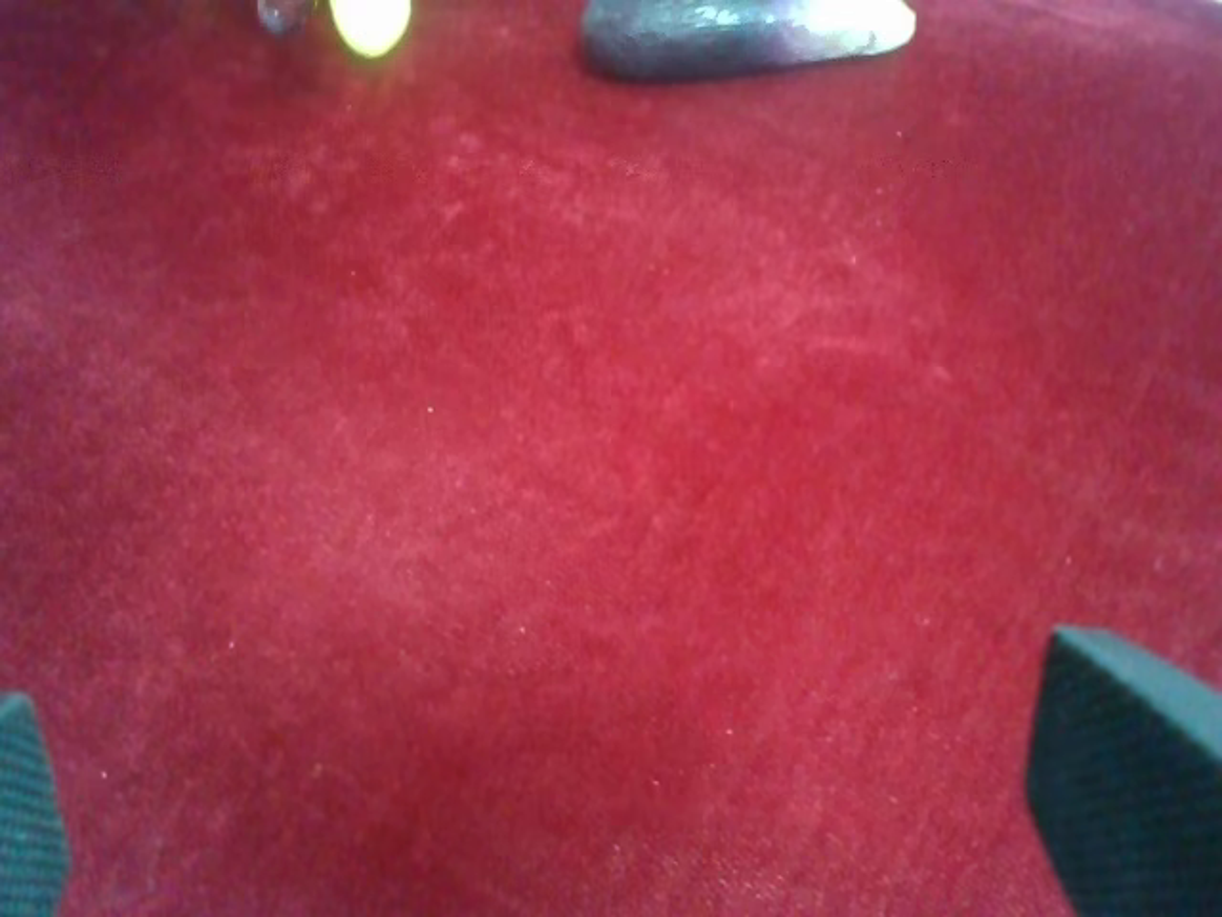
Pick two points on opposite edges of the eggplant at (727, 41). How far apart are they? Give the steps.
Physical span ≈ 15.3 cm
Edge pixels: (583, 41), (907, 41)
Span in pixels = 907 - 583 = 324 px
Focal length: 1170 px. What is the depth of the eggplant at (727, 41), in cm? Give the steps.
Distance = focal length · physical span / span in pixels = 1170 · 15.3 / 324 = 55.2 cm
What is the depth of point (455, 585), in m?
0.416
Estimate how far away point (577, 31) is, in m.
0.588
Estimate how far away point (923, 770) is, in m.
0.368
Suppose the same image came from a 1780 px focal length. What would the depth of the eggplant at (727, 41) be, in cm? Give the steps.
Distance = focal length · physical span / span in pixels = 1780 · 15.3 / 324 = 84.1 cm
